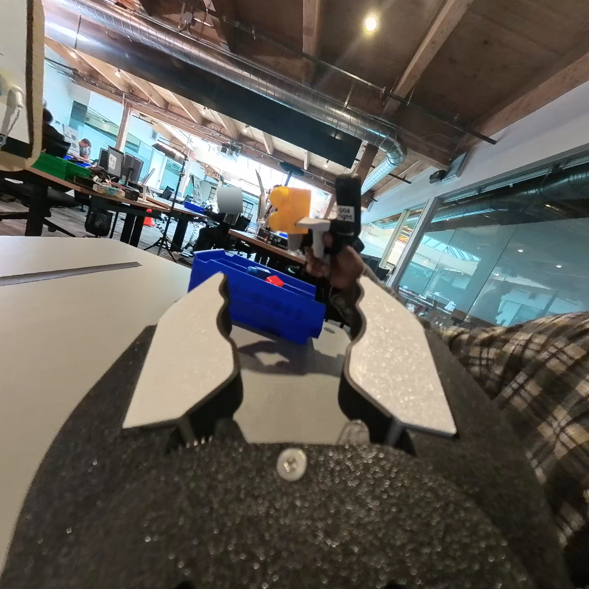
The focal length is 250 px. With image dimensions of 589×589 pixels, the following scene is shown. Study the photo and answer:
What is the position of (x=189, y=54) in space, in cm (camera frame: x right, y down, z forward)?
(-142.4, -324.0, 334.0)

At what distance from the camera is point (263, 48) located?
3475 mm

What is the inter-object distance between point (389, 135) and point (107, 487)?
424.3 centimetres

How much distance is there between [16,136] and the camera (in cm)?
30.2

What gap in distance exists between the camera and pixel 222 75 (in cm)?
341.4

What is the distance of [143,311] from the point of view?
0.403 meters

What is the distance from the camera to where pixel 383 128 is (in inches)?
134.22

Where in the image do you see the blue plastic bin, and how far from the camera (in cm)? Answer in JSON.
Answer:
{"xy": [271, 306], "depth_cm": 49.8}

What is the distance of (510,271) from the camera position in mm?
2186

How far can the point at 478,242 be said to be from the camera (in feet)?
8.885

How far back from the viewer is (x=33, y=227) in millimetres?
1915

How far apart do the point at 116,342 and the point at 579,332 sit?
58.5cm

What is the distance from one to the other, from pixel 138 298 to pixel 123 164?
3622 mm

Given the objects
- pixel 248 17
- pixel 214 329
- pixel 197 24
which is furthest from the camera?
pixel 197 24

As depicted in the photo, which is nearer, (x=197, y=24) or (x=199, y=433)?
(x=199, y=433)

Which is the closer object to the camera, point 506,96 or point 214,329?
point 214,329

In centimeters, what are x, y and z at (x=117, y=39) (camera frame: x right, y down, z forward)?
(-275.5, -397.1, 384.3)

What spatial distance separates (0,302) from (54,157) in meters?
2.249
